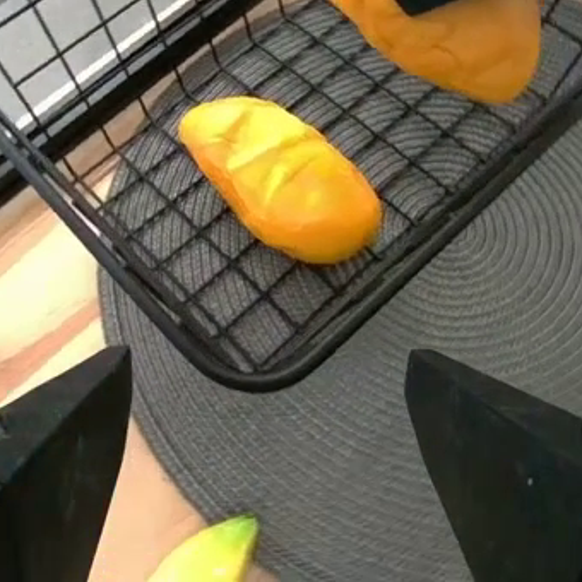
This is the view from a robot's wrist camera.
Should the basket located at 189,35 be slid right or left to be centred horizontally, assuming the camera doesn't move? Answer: right
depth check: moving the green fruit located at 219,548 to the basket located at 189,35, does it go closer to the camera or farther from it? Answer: farther
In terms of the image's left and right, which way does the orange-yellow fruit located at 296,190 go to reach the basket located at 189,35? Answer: left
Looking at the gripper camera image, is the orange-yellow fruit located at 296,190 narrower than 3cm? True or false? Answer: False
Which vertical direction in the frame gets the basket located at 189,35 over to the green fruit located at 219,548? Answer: down
